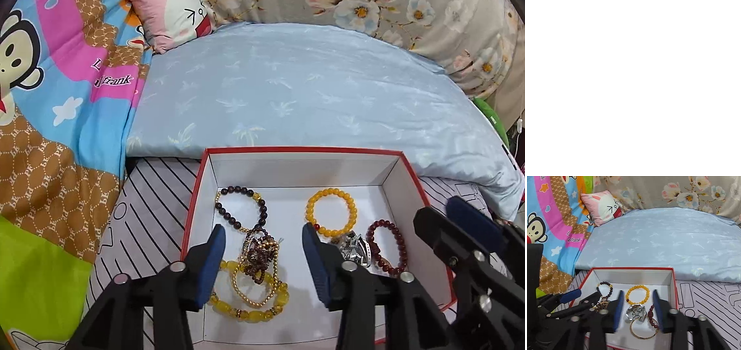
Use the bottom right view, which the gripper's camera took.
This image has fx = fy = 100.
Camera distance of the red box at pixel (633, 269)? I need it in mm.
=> 244 mm
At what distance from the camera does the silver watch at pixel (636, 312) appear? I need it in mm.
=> 206 mm
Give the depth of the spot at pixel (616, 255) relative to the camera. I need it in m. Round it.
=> 0.35 m
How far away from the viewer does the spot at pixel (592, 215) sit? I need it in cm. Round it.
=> 69 cm
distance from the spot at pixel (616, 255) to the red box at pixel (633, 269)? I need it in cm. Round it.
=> 13 cm
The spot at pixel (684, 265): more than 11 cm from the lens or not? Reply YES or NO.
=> YES
